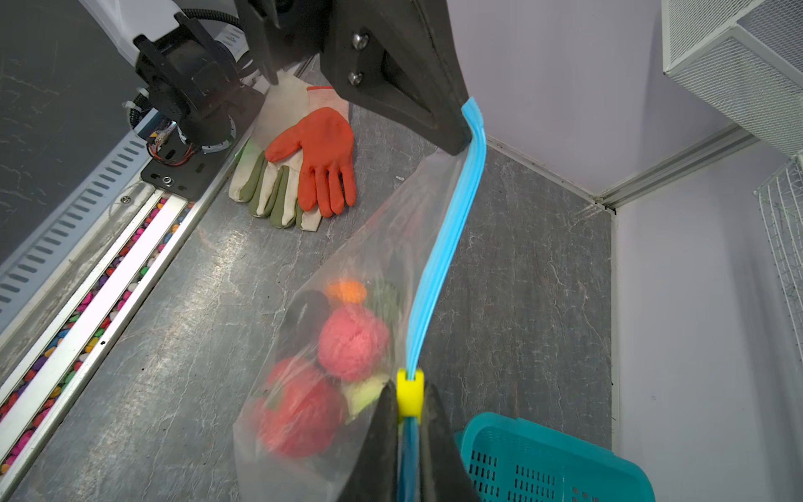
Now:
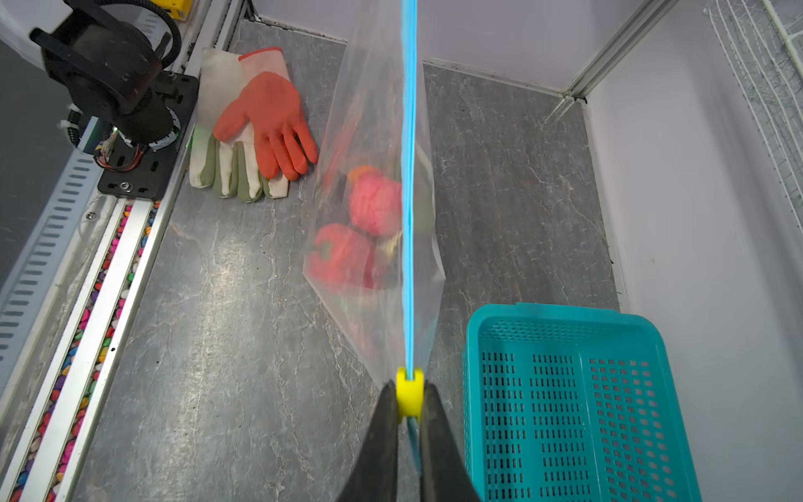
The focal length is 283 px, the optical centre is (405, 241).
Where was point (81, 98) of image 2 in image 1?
[158, 100]
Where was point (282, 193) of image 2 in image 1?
[313, 228]
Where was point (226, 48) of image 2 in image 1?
[297, 74]
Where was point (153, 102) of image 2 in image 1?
[219, 112]
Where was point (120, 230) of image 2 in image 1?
[148, 221]
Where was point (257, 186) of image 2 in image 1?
[290, 214]
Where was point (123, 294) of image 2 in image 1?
[131, 286]
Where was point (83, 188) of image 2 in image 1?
[127, 170]
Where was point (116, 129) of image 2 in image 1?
[174, 123]
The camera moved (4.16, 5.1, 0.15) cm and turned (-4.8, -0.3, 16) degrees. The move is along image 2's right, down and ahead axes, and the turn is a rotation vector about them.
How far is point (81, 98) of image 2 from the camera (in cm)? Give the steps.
Match in image 1: (158, 100)
Lens distortion: small, but non-square pixels can throw off triangulation
Depth by eye ≈ 30.1 cm
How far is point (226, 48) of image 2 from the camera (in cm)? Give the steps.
Match in image 1: (297, 74)
Lens distortion: small, but non-square pixels can throw off triangulation
Depth by eye ≈ 48.6 cm
